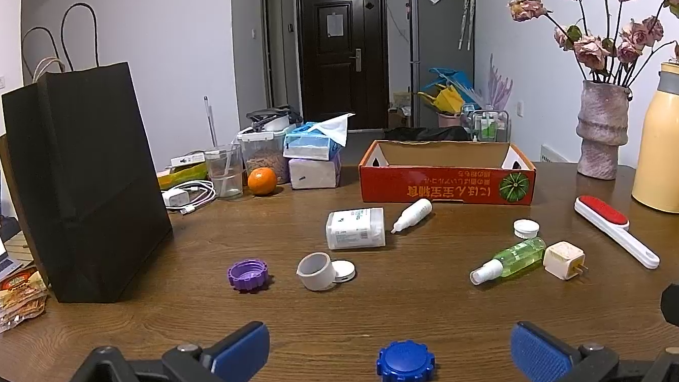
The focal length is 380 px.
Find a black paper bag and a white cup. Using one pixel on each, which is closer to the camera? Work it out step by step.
Black paper bag: pixel (87, 187), depth ≈ 39.1 cm
White cup: pixel (315, 272), depth ≈ 48.0 cm
Compare the depths: 39.1 < 48.0
Answer: black paper bag
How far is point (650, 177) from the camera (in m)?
0.67
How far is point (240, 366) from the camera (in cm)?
11.3
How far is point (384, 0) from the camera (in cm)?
430.7
